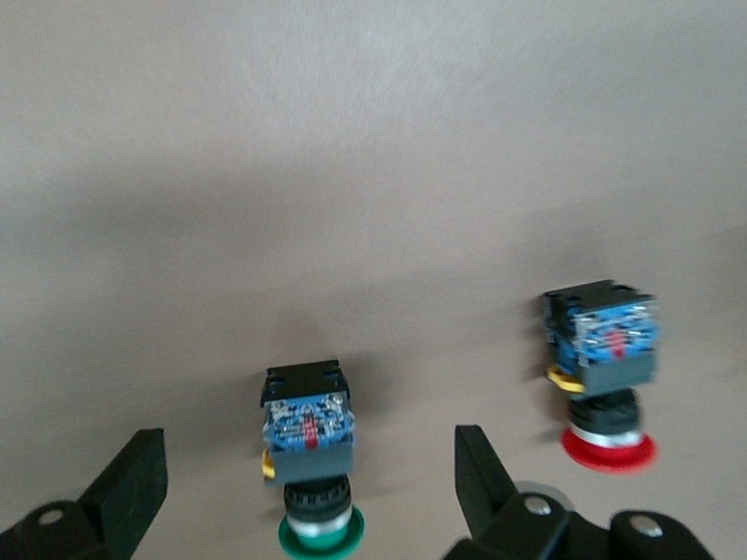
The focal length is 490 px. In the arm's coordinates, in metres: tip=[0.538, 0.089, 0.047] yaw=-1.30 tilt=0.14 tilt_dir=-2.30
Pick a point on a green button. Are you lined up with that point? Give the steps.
Green button: pixel (311, 458)
Where the gripper would land: (307, 382)
Offset right in the image ≈ 0.000 m
Offset up in the image ≈ -0.029 m
Image right, in the arm's axes = (cos(yaw), sin(yaw)) = (cos(-1.30), sin(-1.30)) = (0.267, -0.964)
Image up, in the arm's axes = (-sin(yaw), cos(yaw)) = (0.964, 0.267)
Move = offset right · image right + offset up · image up = 0.000 · (0.267, -0.964) + (-0.029) · (0.964, 0.267) = (-0.028, -0.008) m
Target = tip + move = (0.538, 0.089) + (-0.028, -0.008) = (0.510, 0.081) m
Length of the move = √((-0.028)² + (-0.008)²) = 0.029 m
Lined up (within 0.02 m)? 0.029 ≥ 0.02, so no
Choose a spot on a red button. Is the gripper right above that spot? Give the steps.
Red button: pixel (601, 377)
Where the gripper would land: (307, 382)
Offset right in the image ≈ 0.121 m
Offset up in the image ≈ -0.001 m
Image right, in the arm's axes = (cos(yaw), sin(yaw)) = (cos(-1.30), sin(-1.30)) = (0.267, -0.964)
Image up, in the arm's axes = (-sin(yaw), cos(yaw)) = (0.964, 0.267)
Move = offset right · image right + offset up · image up = 0.121 · (0.267, -0.964) + (-0.001) · (0.964, 0.267) = (0.031, -0.117) m
Target = tip + move = (0.538, 0.089) + (0.031, -0.117) = (0.569, -0.028) m
Length of the move = √(0.031² + (-0.117)²) = 0.121 m
Lined up (within 0.02 m)? 0.121 ≥ 0.02, so no
